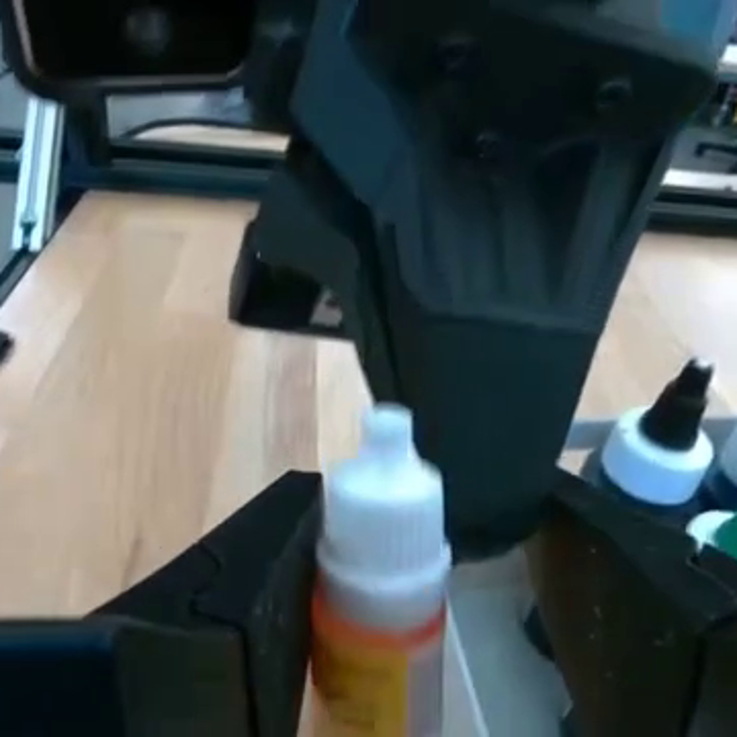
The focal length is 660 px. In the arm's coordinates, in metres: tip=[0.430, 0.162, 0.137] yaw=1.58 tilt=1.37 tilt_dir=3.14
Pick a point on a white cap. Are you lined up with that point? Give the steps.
White cap: pixel (379, 553)
Where the gripper would land if it went straight down: (426, 483)
Error right in the image ≈ -0.009 m
Error up in the image ≈ -0.026 m
Image right, in the arm's axes = (cos(yaw), sin(yaw)) = (cos(1.58), sin(1.58)) = (-0.009, 1.000)
Image up, in the arm's axes = (-sin(yaw), cos(yaw)) = (-1.000, -0.009)
Move = error right × image right + error up × image up = -0.009 × (-0.009, 1.000) + (-0.026) × (-1.000, -0.009) = (0.026, -0.009) m
Goal = tip + move = (0.430, 0.162) + (0.026, -0.009) = (0.456, 0.153) m
Distance to move = √(0.026² + (-0.009)²) = 0.028 m
Lined up (within 0.02 m)? 0.028 ≥ 0.02, so no
